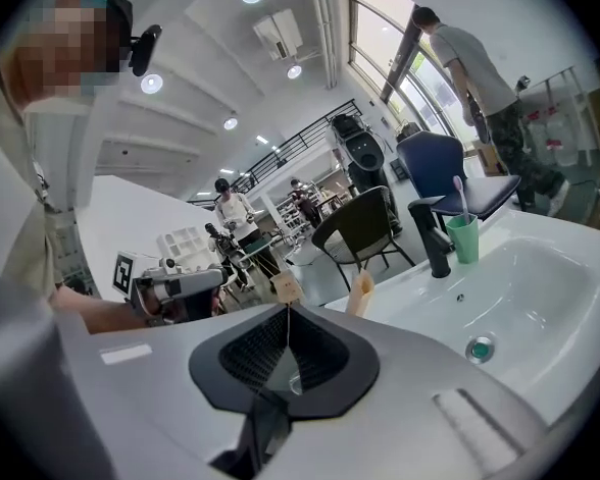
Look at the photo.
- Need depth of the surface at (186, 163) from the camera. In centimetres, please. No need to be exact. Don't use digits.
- five hundred forty-eight centimetres
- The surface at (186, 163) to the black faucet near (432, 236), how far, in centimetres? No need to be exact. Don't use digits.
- eight hundred twenty-six centimetres
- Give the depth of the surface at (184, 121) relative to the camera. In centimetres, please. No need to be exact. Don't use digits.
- three hundred seventy-six centimetres
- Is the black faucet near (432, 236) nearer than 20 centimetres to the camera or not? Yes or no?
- no
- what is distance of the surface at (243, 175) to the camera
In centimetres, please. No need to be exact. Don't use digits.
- six hundred thirty-six centimetres
